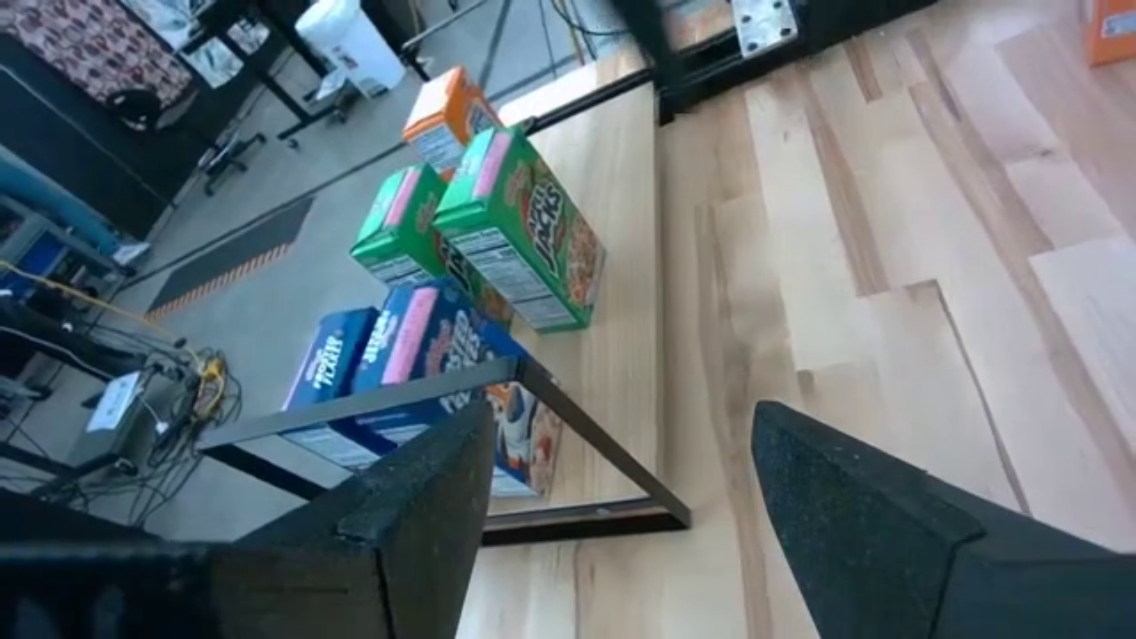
which way does the orange box @ column 451, row 114 move in the image to get to the blue cereal box @ column 435, row 338, up or down?

down

Starting at the blue cereal box @ column 435, row 338 in the picture, would you move down or up to reach the green cereal box @ column 510, row 220?

up

Moving the orange box @ column 451, row 114 so it sits at the blue cereal box @ column 435, row 338: farther from the camera, or closer to the camera?

closer

